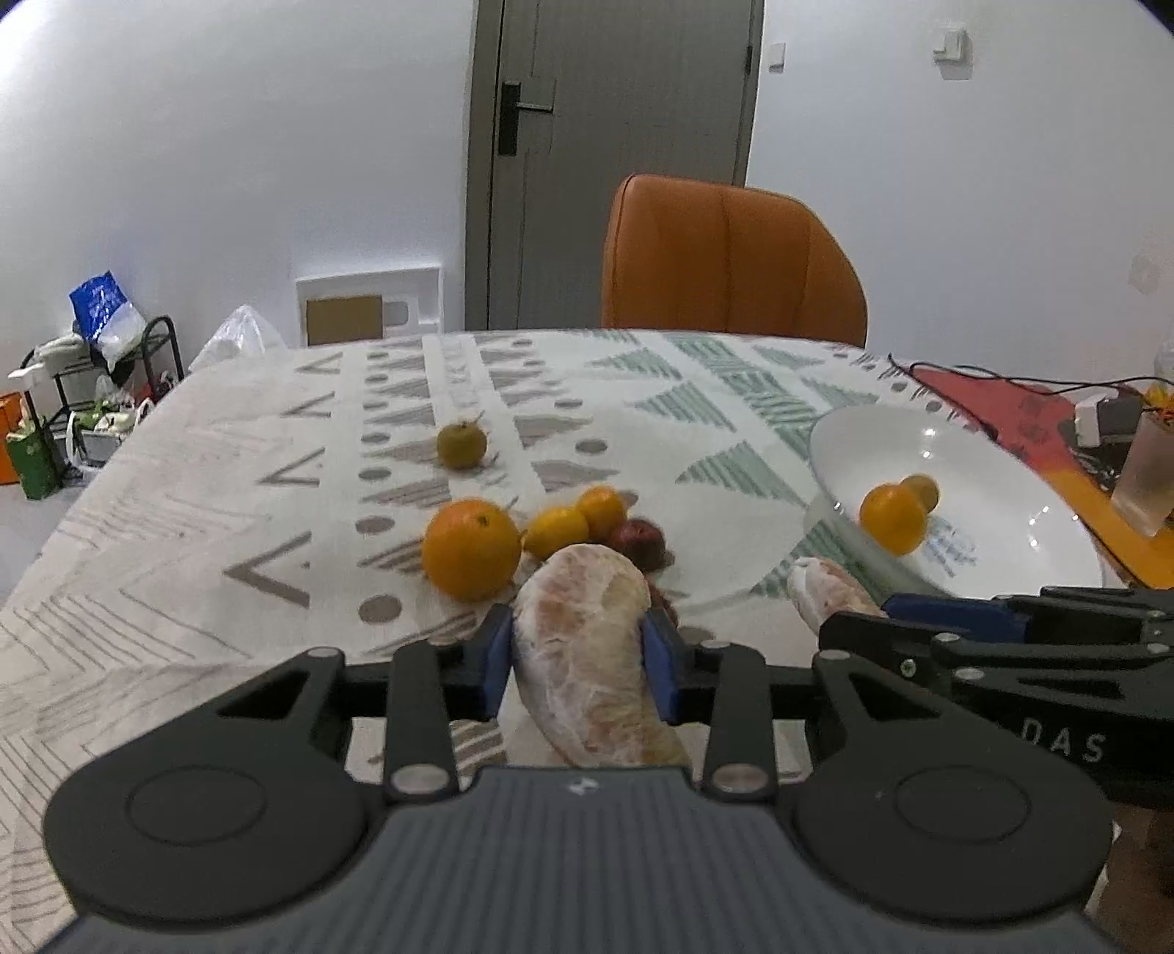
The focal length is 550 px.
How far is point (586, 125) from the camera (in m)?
1.347
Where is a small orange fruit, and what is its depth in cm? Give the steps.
Position in the image: (470, 551)
Edges: (448, 595), (494, 504)
Span in the image = √((494 − 448)² + (595 − 504)²) = 102 px
Real span ≈ 4.1 cm
Distance from the camera = focal length × real span ÷ span in the image = 550 × 4.1 ÷ 102 = 22.1 cm
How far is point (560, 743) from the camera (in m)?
0.126
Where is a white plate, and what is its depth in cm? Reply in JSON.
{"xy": [1004, 531], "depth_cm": 27.3}
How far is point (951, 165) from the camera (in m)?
0.768
